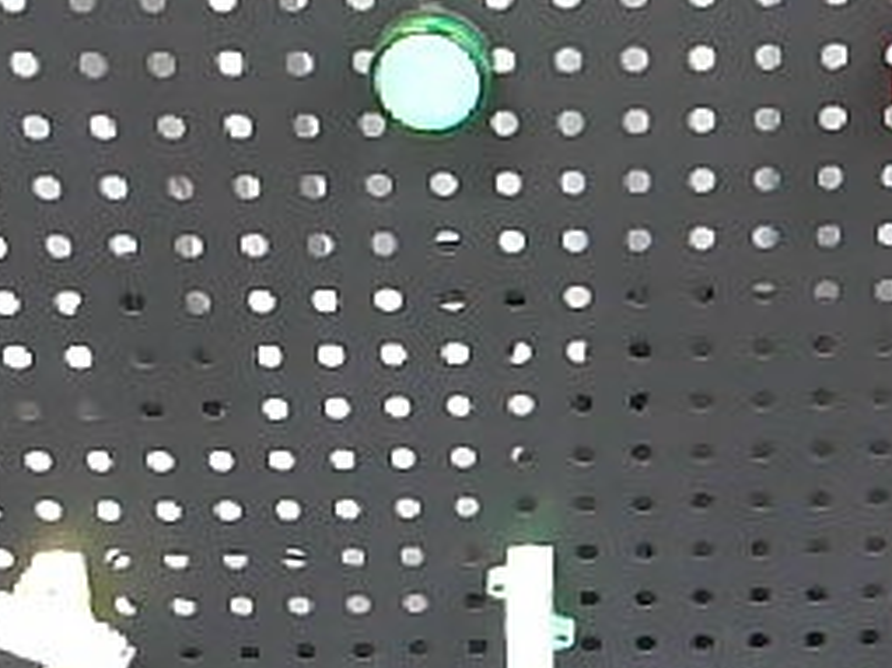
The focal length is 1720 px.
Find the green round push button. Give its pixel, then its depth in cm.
(432, 71), 39.3 cm
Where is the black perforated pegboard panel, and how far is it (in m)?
(355, 222), 0.423 m
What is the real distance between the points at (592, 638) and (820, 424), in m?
0.091
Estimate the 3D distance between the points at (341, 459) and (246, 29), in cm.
11.8
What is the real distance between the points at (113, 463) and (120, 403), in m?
0.018
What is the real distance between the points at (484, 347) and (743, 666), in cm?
12.3
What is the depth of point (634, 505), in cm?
46.3
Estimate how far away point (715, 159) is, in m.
0.420
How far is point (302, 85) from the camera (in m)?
0.407
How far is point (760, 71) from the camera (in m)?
0.410
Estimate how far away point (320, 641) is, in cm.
48.0
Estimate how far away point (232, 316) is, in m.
0.433
